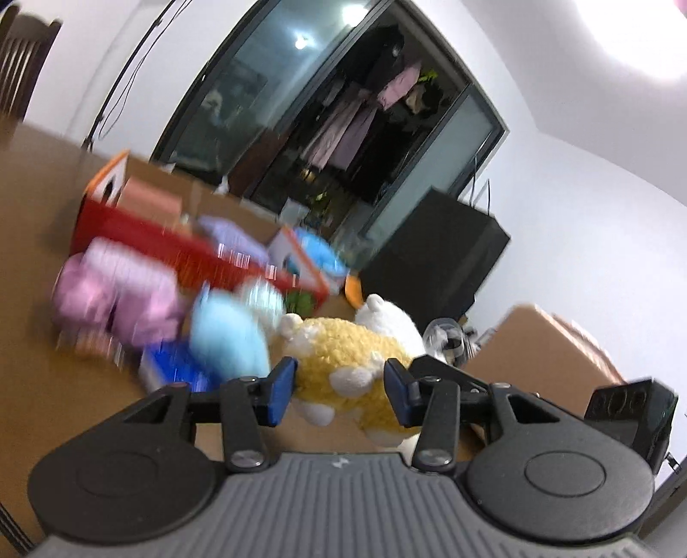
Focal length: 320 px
Input: Please report the distance between the lens and point (x=152, y=265). Measure in cm.
Output: 27.6 centimeters
Input: Do you think point (x=184, y=343) or point (x=260, y=239) is closer to the camera?
Output: point (x=184, y=343)
Input: Okay, point (x=574, y=242) versus point (x=383, y=293): which one's closer to the camera?
Output: point (x=383, y=293)
Input: Next: point (x=427, y=174) or point (x=253, y=165), which is closer to the camera?
Output: point (x=253, y=165)
Input: Say how far point (x=574, y=242) is from point (x=427, y=174). Measure in cm.
Output: 137.1 centimeters
Input: Measure how far point (x=152, y=265) and point (x=383, y=293) are from each other. Measure in cm.
Output: 53.2 centimeters
Input: Calculate the distance from point (x=260, y=239) to point (x=184, y=343). Measure in cm.
Output: 36.0 centimeters
